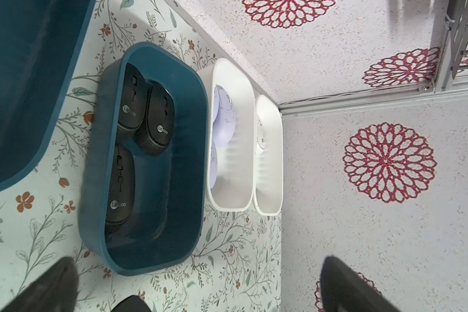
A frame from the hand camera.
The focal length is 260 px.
fingertips → the small teal bin seen at x=185, y=142 (cm):
31
